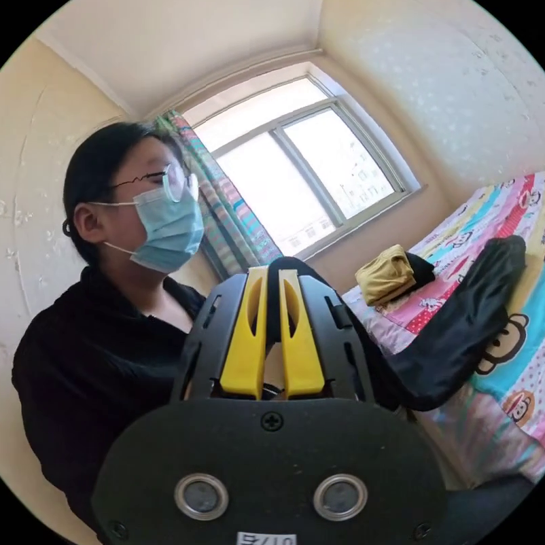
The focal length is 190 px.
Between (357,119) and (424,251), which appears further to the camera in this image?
(357,119)

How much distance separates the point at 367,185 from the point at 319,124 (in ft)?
2.93

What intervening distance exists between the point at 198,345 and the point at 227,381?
0.067 ft

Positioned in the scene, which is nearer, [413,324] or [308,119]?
[413,324]

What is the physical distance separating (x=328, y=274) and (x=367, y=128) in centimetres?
178.5

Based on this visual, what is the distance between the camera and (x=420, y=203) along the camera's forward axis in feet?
5.00

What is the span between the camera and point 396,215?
61.65 inches

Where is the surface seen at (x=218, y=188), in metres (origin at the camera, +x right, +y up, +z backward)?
(-0.437, 0.680, -1.419)

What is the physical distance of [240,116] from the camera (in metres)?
1.79

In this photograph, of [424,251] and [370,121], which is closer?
[424,251]

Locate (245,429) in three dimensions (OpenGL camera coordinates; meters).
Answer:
(-0.007, -0.043, -0.042)

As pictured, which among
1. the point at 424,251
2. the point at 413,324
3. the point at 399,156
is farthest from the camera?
the point at 399,156

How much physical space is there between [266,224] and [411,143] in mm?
1878

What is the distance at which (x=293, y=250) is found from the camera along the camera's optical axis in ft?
5.95

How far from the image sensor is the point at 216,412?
0.148 ft

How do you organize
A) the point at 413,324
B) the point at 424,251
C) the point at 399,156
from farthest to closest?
1. the point at 399,156
2. the point at 424,251
3. the point at 413,324

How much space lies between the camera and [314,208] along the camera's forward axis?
179.8 cm

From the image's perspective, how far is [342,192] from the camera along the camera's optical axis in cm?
178.5

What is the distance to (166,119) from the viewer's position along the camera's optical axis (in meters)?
1.43

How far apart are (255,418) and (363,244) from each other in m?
1.80

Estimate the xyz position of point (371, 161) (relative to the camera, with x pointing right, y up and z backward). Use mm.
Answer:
(1106, 1240, -1748)

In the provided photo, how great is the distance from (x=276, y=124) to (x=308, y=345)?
92.53 inches

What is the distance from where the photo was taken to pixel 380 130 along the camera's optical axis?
150.5cm
